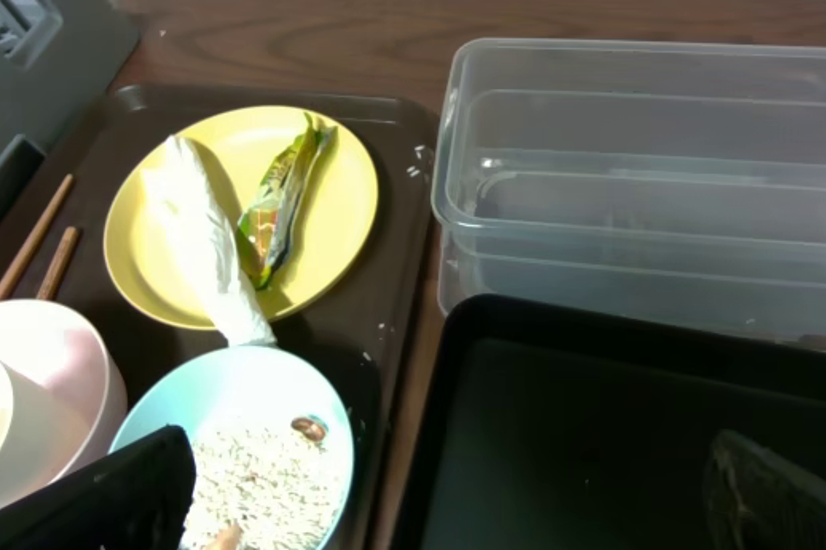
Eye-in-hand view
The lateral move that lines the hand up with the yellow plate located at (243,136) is 6.0 inches left.
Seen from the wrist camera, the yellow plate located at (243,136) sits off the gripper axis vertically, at 0.4 inches up.
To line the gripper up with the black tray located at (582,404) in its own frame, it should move 3.1 inches right and 4.4 inches down.
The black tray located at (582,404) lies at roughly 11.5 inches from the camera.
